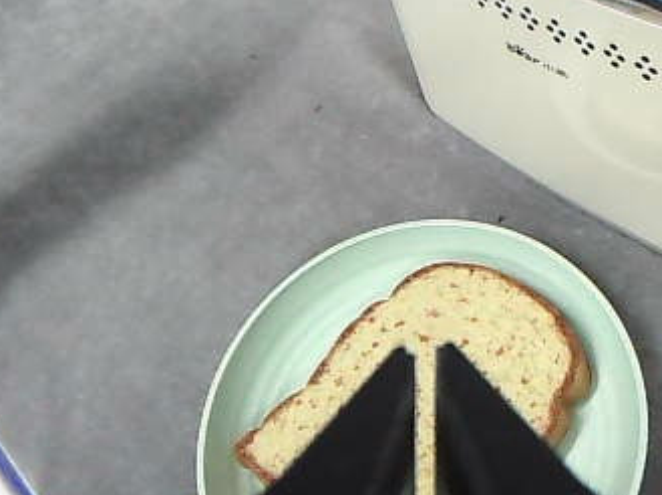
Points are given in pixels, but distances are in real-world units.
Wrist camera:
The distance of the point at 345,441 from the point at 357,75 is about 48.5 cm.
Ranking the point at 73,288 and the point at 652,479 by depth, the farther comes out as the point at 73,288.
The point at 268,453 lies at roughly 42.4 cm from the camera.
